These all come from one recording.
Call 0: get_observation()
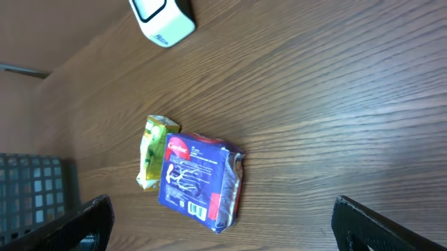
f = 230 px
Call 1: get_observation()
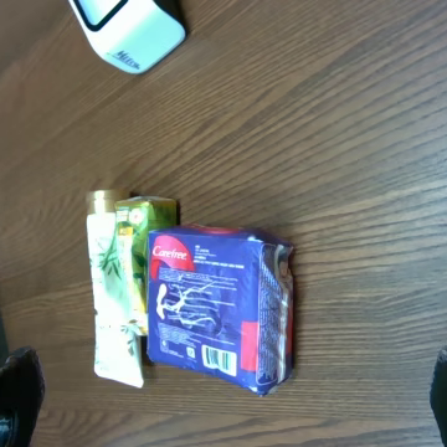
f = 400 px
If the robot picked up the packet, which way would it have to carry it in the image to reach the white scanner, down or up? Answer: up
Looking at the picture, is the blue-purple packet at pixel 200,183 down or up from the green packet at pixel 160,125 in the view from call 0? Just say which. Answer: down
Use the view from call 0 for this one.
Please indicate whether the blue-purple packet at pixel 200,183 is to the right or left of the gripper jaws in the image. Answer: left
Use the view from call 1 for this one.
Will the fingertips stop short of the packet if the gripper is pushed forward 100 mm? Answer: yep
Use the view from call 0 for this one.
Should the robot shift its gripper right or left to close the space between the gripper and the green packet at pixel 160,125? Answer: left
